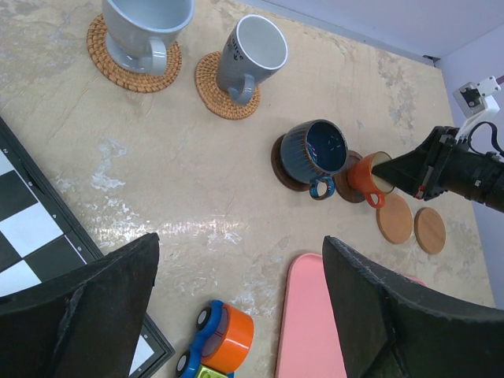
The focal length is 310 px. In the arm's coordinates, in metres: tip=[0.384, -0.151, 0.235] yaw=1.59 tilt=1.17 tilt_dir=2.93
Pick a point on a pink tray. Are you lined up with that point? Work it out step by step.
Pink tray: at (309, 350)
Spot straight below the gripper: (152, 261)
Error right in the picture ≈ 0.213 m
Error up in the picture ≈ -0.112 m
Picture right, in the arm's axes = (cos(yaw), sin(yaw)) = (cos(1.59), sin(1.59)) = (-0.019, 1.000)
Picture up, in the arm's axes = (-sin(yaw), cos(yaw)) = (-1.000, -0.019)
Move = error right · picture right + error up · picture up = 0.213 · (-0.019, 1.000) + (-0.112) · (-1.000, -0.019) = (0.108, 0.215) m
New position = tip + move = (0.384, -0.151) + (0.108, 0.215) = (0.492, 0.064) m
Distance to move = √(0.108² + 0.215²) = 0.241 m
Lined up (within 0.02 m)? 0.241 ≥ 0.02, so no
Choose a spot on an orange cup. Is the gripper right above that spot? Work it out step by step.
Orange cup: at (363, 180)
Spot straight below the gripper: (152, 261)
Error right in the picture ≈ 0.294 m
Error up in the picture ≈ 0.125 m
Picture right, in the arm's axes = (cos(yaw), sin(yaw)) = (cos(1.59), sin(1.59)) = (-0.019, 1.000)
Picture up, in the arm's axes = (-sin(yaw), cos(yaw)) = (-1.000, -0.019)
Move = error right · picture right + error up · picture up = 0.294 · (-0.019, 1.000) + 0.125 · (-1.000, -0.019) = (-0.131, 0.292) m
New position = tip + move = (0.384, -0.151) + (-0.131, 0.292) = (0.253, 0.141) m
Distance to move = √((-0.131)² + 0.292²) = 0.320 m
Lined up (within 0.02 m)? 0.320 ≥ 0.02, so no
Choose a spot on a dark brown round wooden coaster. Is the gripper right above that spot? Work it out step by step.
Dark brown round wooden coaster: at (293, 184)
Spot straight below the gripper: (152, 261)
Error right in the picture ≈ 0.185 m
Error up in the picture ≈ 0.111 m
Picture right, in the arm's axes = (cos(yaw), sin(yaw)) = (cos(1.59), sin(1.59)) = (-0.019, 1.000)
Picture up, in the arm's axes = (-sin(yaw), cos(yaw)) = (-1.000, -0.019)
Move = error right · picture right + error up · picture up = 0.185 · (-0.019, 1.000) + 0.111 · (-1.000, -0.019) = (-0.115, 0.183) m
New position = tip + move = (0.384, -0.151) + (-0.115, 0.183) = (0.269, 0.032) m
Distance to move = √((-0.115)² + 0.183²) = 0.216 m
Lined up (within 0.02 m)? 0.216 ≥ 0.02, so no
